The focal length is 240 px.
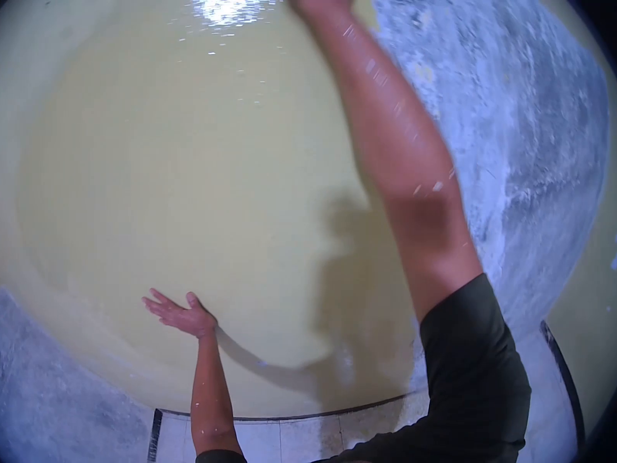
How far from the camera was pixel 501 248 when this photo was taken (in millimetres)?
442

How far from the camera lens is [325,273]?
1.411 feet

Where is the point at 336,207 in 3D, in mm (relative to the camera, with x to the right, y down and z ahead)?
(42, -35, 351)

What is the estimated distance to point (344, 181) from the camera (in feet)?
1.06

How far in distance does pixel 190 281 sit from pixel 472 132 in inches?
22.25

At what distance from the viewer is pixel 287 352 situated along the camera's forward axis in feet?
1.93

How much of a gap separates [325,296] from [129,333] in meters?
0.60

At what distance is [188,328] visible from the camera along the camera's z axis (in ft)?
1.47

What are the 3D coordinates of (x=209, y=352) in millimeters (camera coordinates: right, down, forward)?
(-203, 254, 417)

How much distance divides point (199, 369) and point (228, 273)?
8.55 inches

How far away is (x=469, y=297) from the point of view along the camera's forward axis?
0.15 meters

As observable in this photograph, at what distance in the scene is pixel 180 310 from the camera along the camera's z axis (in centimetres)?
44.2

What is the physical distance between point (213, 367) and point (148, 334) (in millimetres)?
295

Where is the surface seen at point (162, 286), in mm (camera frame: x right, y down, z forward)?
(-297, 114, 411)

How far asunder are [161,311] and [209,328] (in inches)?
4.89

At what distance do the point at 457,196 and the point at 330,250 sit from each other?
0.811 ft

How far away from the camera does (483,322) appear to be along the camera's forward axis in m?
0.14

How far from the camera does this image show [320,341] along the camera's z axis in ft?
1.86
